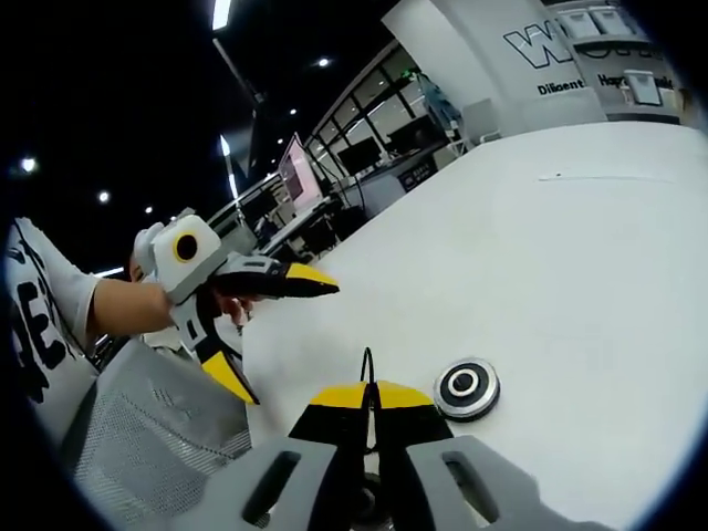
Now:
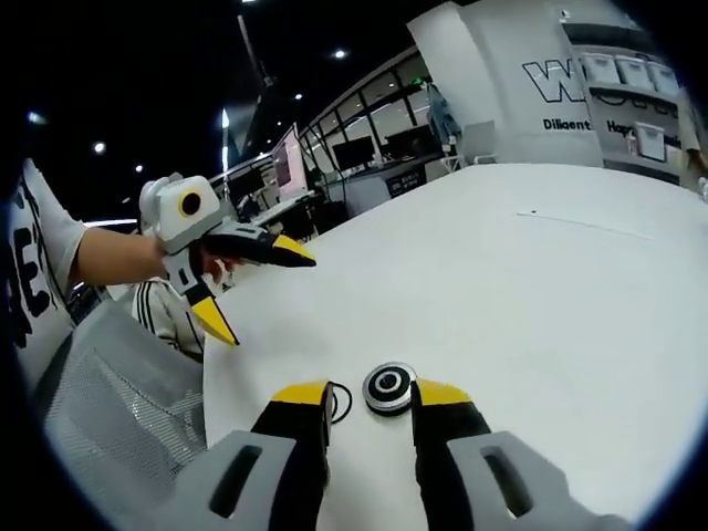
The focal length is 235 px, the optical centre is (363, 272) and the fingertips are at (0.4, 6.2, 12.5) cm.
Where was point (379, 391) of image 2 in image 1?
[455, 394]
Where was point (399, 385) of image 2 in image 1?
[477, 385]
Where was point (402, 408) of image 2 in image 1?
[481, 412]
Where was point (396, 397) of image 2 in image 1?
[475, 400]
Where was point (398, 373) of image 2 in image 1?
[473, 370]
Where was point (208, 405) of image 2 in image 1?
[254, 441]
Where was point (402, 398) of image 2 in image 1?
[482, 400]
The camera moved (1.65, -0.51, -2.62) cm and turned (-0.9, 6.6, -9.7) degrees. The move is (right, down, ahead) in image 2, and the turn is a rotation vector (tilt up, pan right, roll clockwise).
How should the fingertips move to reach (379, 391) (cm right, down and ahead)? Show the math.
In image 1: (455, 394)
Lens distortion: too large to triangulate
Depth ≈ 15.3 cm
Right of the camera ≈ 1.2 cm
Down from the camera ≈ 8.5 cm
From the fingertips = (right, down, depth) - fingertips = (1.2, 8.5, 15.3) - (0.4, 6.2, 12.5) = (0.8, 2.3, 2.8) cm
Would the fingertips close on that exact spot? no
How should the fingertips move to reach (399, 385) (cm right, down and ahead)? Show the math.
In image 1: (477, 385)
Lens distortion: too large to triangulate
Depth ≈ 15.2 cm
Right of the camera ≈ 2.6 cm
Down from the camera ≈ 8.1 cm
From the fingertips = (right, down, depth) - fingertips = (2.6, 8.1, 15.2) - (0.4, 6.2, 12.5) = (2.2, 1.9, 2.7) cm
Would the fingertips close on that exact spot? no
